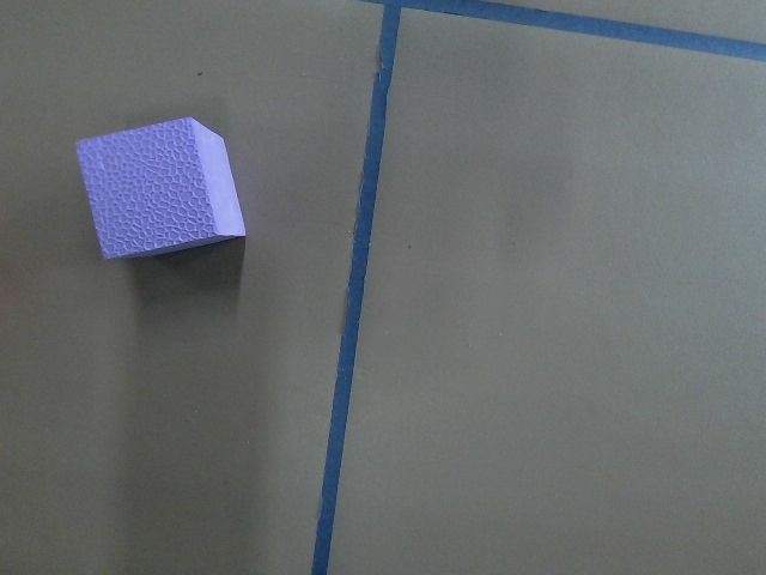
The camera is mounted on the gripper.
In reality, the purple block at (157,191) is 7.8 cm wide.
